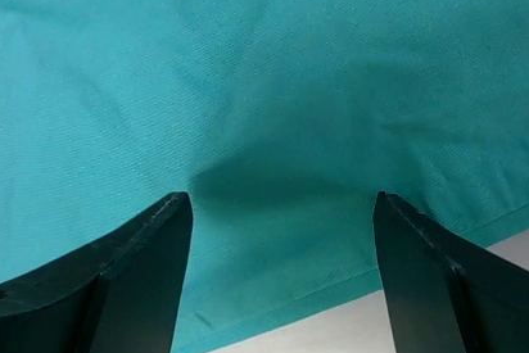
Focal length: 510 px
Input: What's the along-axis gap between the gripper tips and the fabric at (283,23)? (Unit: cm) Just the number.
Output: 3.2
